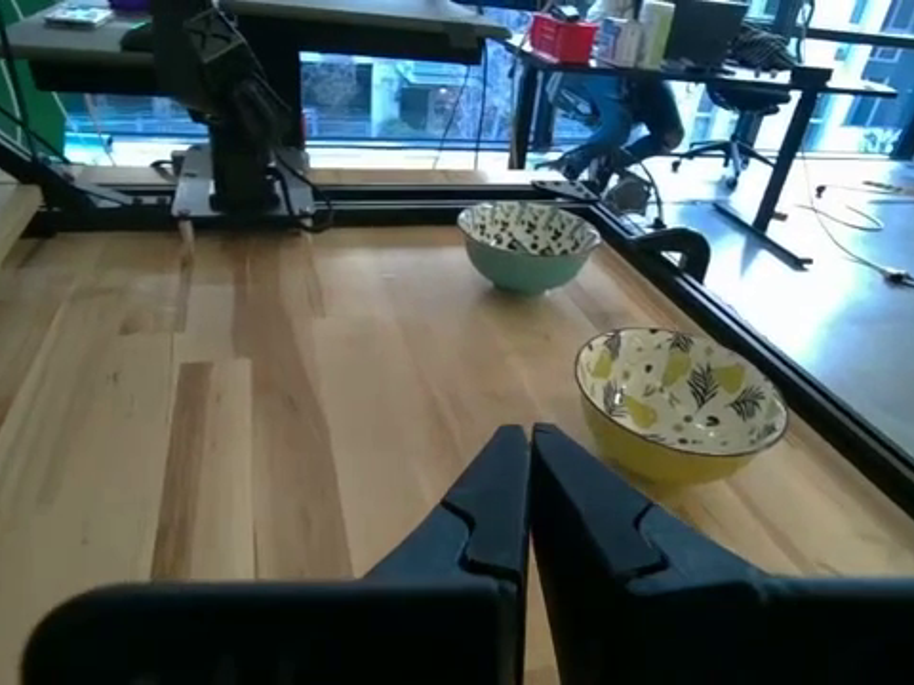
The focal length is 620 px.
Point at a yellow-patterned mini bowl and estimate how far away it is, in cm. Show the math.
Location: (684, 410)
Edge pixels: (583, 408), (785, 408)
Size in pixels = 785 - 583 = 202 px
Physical size ≈ 11.7 cm
Distance = focal length · physical size / size in pixels = 620 · 11.7 / 202 = 35.9 cm
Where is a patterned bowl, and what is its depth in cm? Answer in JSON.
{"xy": [515, 229], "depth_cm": 57.7}
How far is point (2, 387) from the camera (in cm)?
36.8
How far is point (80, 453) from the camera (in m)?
0.331
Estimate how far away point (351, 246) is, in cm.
58.5
